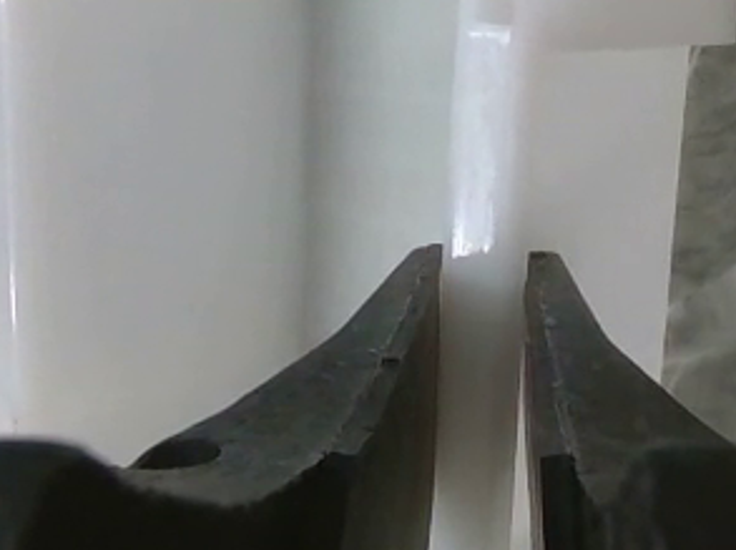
The z-distance from the camera to the spot at (563, 167) is 136 millimeters.
The z-distance from the camera to the spot at (676, 16) is 150 millimeters.
The z-distance from the camera to the spot at (373, 493) is 81 millimeters.
The z-distance from the camera to the spot at (187, 31) is 210 millimeters.
The z-distance from the camera to the spot at (385, 36) is 224 millimeters.
The z-distance from the camera to the spot at (297, 450) is 79 millimeters.
The camera is separated from the spot at (242, 239) by 235 millimeters.
The distance from the spot at (187, 31) to the spot at (563, 167) is 105 millimeters.
